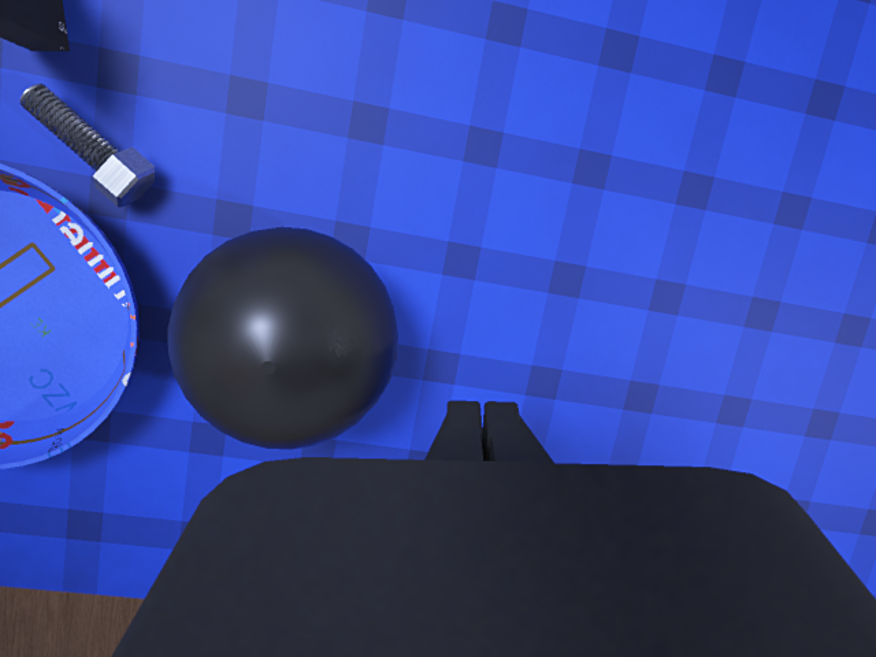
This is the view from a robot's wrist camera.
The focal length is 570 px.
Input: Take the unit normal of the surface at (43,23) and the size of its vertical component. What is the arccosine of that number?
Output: 90 degrees.
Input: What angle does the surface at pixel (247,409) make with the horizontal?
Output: 23 degrees.
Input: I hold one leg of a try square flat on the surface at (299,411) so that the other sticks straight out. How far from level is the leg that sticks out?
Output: 66 degrees.
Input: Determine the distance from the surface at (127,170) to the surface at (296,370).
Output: 9.1 cm.
